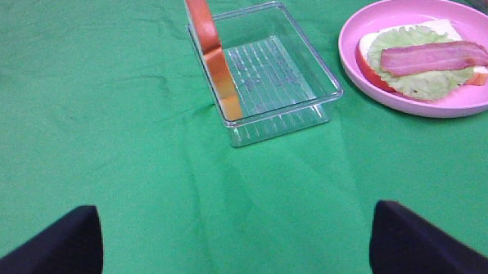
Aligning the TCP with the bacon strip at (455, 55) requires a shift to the right.
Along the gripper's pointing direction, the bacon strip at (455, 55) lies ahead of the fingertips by 365 mm.
